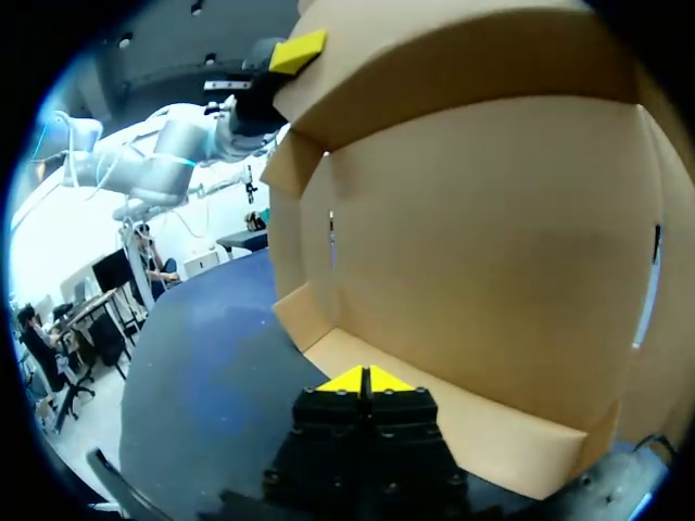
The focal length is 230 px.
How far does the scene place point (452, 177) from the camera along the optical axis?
0.097 m

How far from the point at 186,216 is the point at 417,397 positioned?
2.974 metres

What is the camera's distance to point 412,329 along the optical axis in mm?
133

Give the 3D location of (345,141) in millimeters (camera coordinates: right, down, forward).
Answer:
(-13, -100, 144)

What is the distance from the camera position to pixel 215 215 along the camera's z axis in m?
2.095

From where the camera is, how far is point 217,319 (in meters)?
0.235

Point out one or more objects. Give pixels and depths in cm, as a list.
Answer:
- box [489,250]: 9.2 cm

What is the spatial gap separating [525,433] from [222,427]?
168 millimetres

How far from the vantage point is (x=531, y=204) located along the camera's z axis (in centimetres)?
7.1

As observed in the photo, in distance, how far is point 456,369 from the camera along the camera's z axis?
0.371ft

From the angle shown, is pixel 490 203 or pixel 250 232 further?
pixel 250 232

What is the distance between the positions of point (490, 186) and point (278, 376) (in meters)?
0.170

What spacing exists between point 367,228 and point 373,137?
0.203 ft

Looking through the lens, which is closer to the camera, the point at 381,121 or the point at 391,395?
the point at 391,395

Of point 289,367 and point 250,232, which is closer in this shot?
point 289,367

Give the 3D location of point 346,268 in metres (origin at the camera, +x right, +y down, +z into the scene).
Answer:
(-0.012, -0.007, 0.168)

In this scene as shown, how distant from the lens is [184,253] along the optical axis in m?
2.159

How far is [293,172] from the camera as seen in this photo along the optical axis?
0.156 metres
